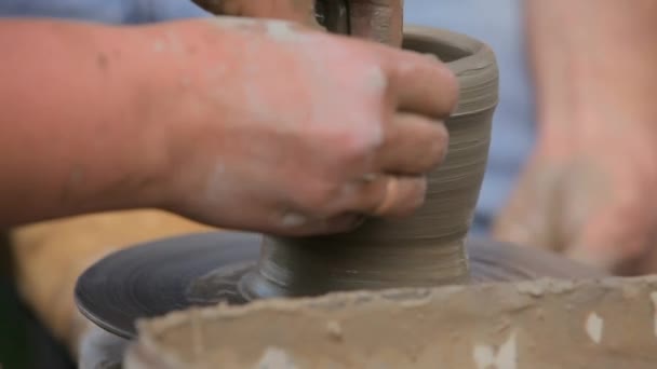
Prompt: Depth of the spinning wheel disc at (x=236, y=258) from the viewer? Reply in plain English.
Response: Close to 84.4 cm.

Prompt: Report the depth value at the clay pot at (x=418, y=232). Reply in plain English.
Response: The depth is 75.1 cm.

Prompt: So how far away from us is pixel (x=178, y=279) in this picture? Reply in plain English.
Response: 80.7 cm or so.

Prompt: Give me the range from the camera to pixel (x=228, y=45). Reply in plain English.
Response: Looks like 64.5 cm.

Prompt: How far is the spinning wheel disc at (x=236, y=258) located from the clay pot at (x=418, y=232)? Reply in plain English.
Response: Around 12.6 cm.

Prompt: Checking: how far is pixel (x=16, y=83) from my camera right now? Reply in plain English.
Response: 61.3 cm or so.

